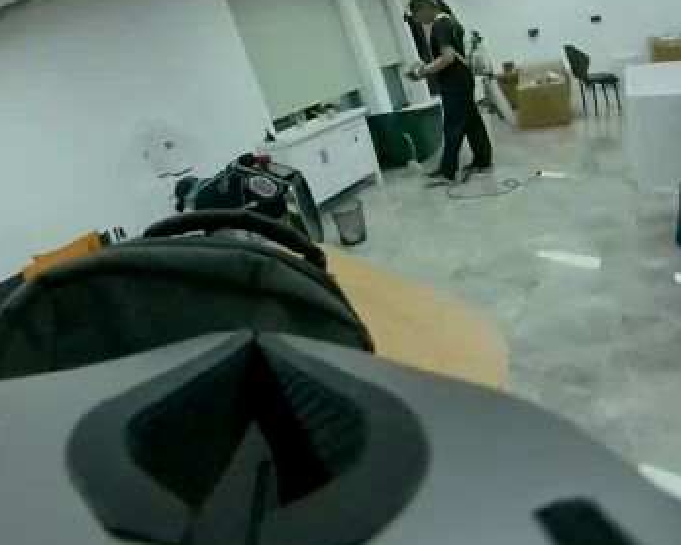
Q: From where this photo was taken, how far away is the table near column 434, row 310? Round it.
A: 0.8 m.
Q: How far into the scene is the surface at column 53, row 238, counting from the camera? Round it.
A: 1.5 m.
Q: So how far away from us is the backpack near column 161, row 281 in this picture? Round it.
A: 0.2 m.
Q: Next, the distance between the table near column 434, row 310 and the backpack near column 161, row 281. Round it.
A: 0.7 m.
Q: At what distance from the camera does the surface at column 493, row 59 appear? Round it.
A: 4.3 m.
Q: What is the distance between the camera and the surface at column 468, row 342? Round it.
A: 0.7 m.
